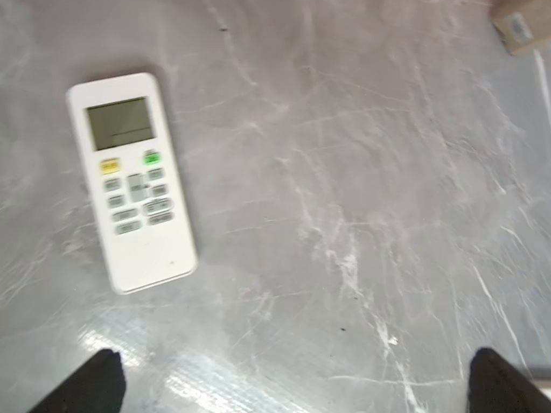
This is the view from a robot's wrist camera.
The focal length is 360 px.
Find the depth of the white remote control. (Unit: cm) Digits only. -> 23.9
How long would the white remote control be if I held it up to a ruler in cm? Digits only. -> 13.0
